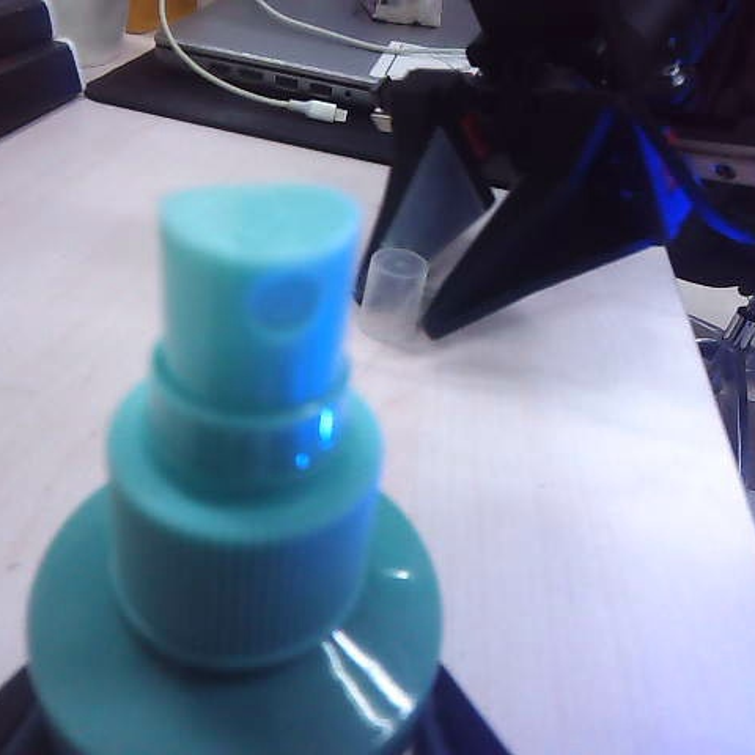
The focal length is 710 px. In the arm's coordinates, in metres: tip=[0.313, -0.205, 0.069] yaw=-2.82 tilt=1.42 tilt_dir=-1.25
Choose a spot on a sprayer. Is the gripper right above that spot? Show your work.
Sprayer: at (236, 629)
Going straight down, the gripper lands at: (236, 665)
Gap right in the image ≈ 0.001 m
Gap up in the image ≈ -0.013 m (measured in the arm's xy plane; from this camera angle, the point appears above the landing spot)
Image right, in the arm's axes = (cos(yaw), sin(yaw)) = (cos(-2.82), sin(-2.82)) = (-0.949, -0.316)
Image up, in the arm's axes = (-sin(yaw), cos(yaw)) = (0.316, -0.949)
Move = gap right · image right + gap up · image up = 0.001 · (-0.949, -0.316) + (-0.013) · (0.316, -0.949) = (-0.005, 0.012) m
Target = tip + move = (0.313, -0.205) + (-0.005, 0.012) = (0.308, -0.193) m
Distance to move = √((-0.005)² + 0.012²) = 0.013 m
Lined up (within 0.02 m)? 0.013 < 0.02, so yes
